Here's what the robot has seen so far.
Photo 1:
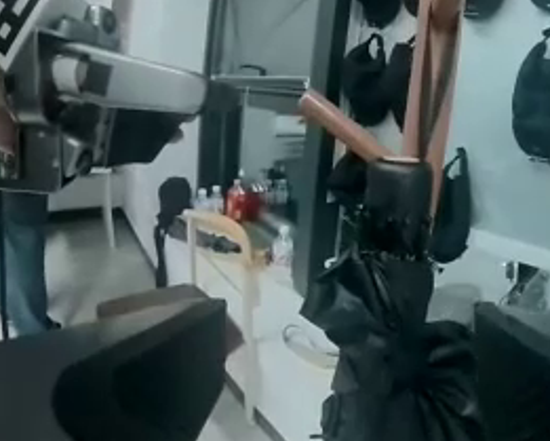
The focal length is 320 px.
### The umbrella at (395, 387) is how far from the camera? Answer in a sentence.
Measured from the camera, the umbrella at (395, 387) is 0.19 meters away.

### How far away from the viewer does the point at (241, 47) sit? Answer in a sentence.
The camera sees the point at (241, 47) at a depth of 1.36 meters.

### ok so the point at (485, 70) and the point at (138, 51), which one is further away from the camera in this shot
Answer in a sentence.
Between the point at (485, 70) and the point at (138, 51), the greater distance from the camera belongs to the point at (138, 51).

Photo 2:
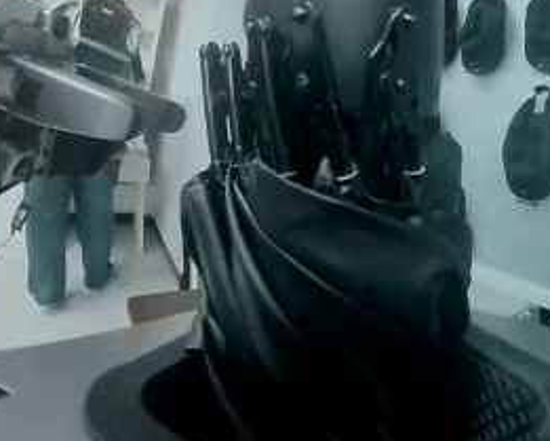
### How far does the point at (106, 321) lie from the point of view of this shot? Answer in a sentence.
Relative to the camera, the point at (106, 321) sits at a depth of 1.63 meters.

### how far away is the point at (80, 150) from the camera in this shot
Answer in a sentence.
The camera is separated from the point at (80, 150) by 0.24 meters.

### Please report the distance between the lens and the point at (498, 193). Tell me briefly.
The point at (498, 193) sits 0.69 meters from the camera.

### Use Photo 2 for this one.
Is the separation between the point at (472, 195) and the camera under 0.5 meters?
no

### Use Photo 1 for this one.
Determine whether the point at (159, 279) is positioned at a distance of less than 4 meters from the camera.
yes

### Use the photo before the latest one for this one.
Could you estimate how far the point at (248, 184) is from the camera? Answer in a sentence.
Looking through the camera, the point at (248, 184) is about 1.65 meters away.

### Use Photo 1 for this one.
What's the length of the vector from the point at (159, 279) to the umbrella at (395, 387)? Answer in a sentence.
The actual distance between the point at (159, 279) and the umbrella at (395, 387) is close to 1.67 meters.

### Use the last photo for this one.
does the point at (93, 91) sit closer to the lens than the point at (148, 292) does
yes

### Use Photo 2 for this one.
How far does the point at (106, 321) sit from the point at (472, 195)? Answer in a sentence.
The straight-line distance between the point at (472, 195) and the point at (106, 321) is 1.74 meters.

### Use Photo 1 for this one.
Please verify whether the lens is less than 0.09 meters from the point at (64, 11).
no

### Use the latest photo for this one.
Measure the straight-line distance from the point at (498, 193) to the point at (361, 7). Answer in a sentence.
Going straight from the point at (498, 193) to the point at (361, 7) covers 0.82 meters.

